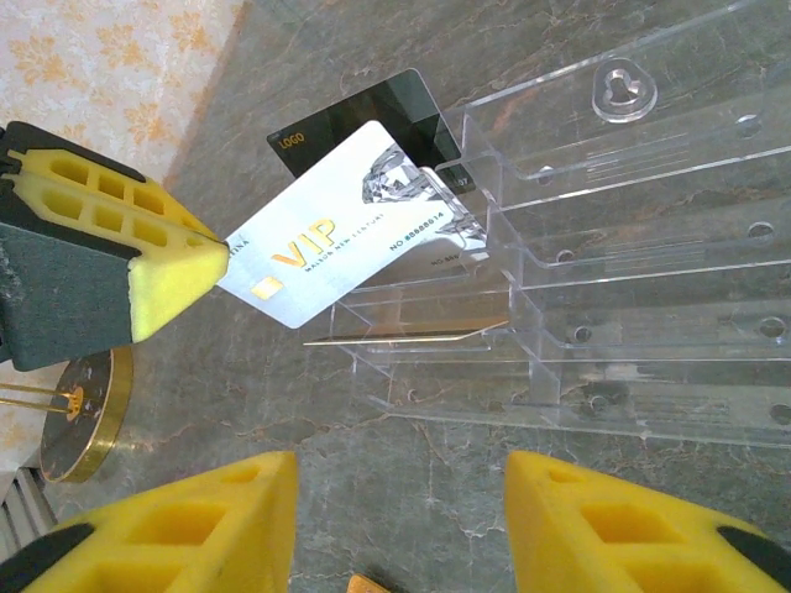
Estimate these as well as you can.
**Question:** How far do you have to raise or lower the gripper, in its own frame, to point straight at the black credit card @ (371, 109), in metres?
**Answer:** Up by 0.055 metres.

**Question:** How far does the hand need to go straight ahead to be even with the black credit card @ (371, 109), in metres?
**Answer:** 0.129 metres.

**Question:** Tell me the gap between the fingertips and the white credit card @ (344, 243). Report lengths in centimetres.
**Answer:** 10.9 centimetres.

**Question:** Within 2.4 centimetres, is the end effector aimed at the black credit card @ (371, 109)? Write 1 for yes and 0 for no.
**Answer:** 0

